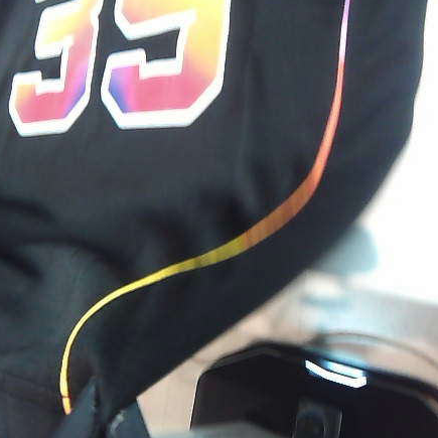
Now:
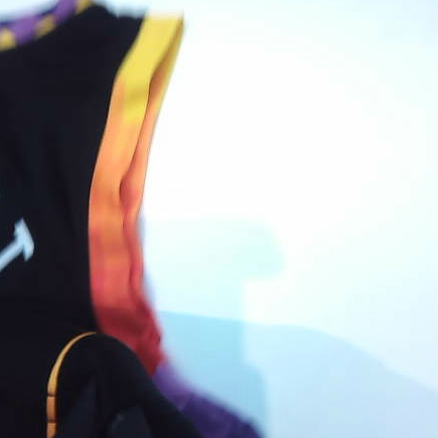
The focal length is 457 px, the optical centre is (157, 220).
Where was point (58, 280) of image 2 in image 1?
out of view
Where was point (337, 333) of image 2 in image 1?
out of view
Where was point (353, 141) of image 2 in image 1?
out of view
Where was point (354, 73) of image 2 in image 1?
out of view
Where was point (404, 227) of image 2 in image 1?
out of view
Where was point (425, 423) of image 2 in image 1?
out of view
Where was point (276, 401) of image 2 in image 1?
out of view
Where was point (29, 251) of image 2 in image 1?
out of view
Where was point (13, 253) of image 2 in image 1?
out of view
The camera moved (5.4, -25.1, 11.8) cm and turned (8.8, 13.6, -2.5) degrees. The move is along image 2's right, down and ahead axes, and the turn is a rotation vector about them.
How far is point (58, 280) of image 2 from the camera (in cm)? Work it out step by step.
In image 1: out of view, so can't triangulate
Depth by eye ≈ 21.8 cm
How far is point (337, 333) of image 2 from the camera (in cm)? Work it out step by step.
In image 1: out of view, so can't triangulate
Depth by eye ≈ 17.0 cm
